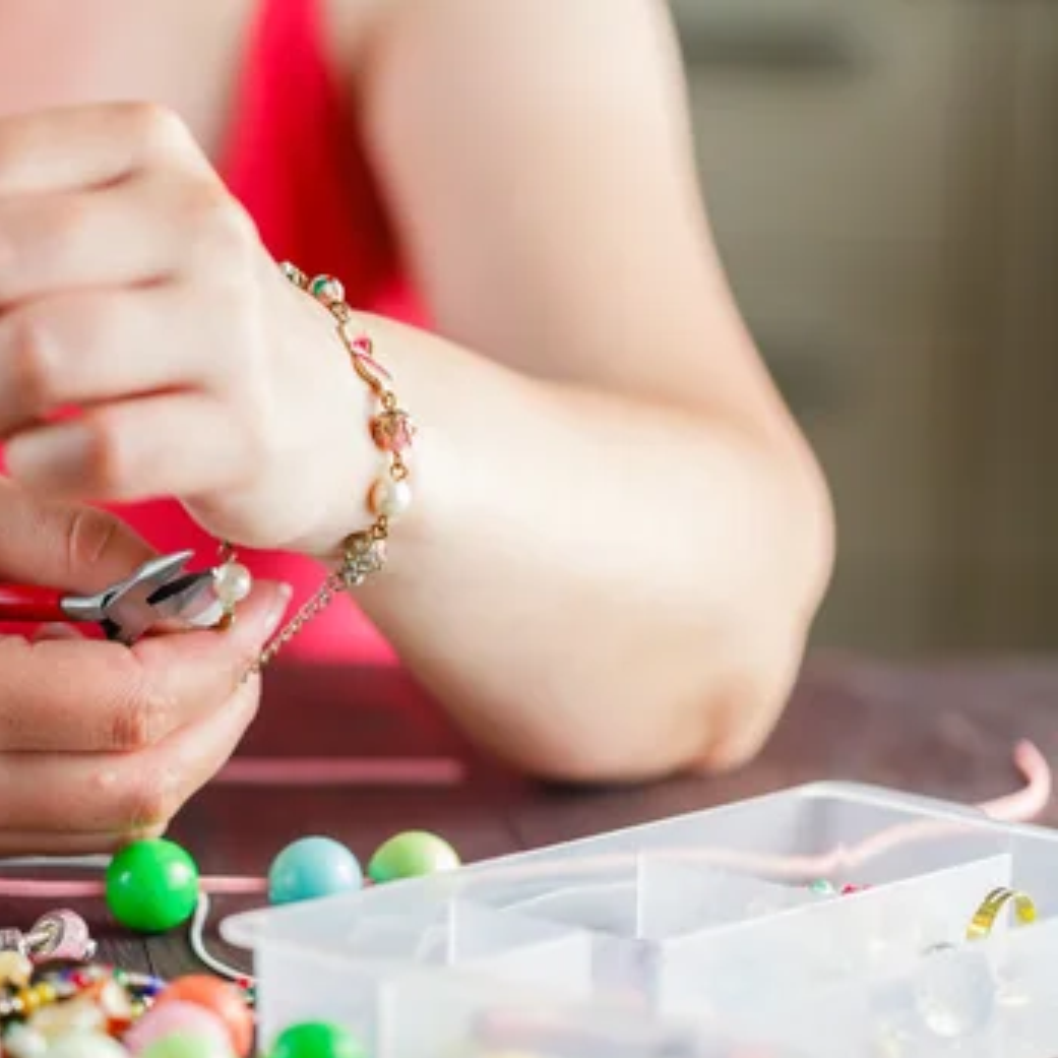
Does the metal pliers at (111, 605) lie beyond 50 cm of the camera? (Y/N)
Y
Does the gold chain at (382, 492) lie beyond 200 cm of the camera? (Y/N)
N
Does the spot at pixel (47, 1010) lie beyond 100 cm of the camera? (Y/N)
N
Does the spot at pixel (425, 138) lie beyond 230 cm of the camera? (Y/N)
N
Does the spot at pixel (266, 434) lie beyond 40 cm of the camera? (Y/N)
Y
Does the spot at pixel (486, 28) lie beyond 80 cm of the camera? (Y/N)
Y
